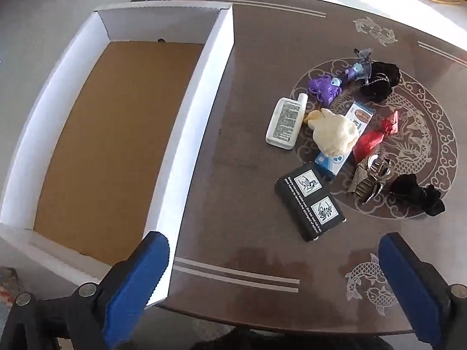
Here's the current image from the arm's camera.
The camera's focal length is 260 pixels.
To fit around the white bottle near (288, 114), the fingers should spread 0.050 metres.
